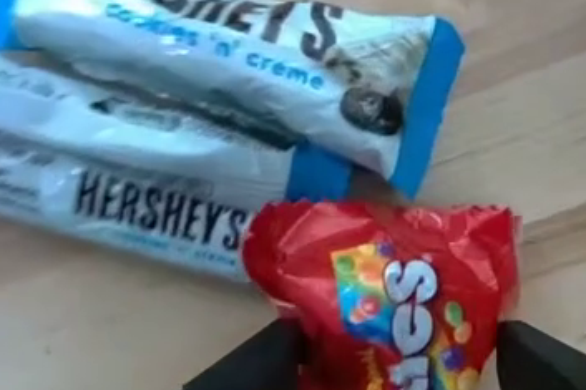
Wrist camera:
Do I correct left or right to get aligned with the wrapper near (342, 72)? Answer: Left, as far as I can tell.
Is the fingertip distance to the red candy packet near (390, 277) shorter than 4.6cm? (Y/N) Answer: Y
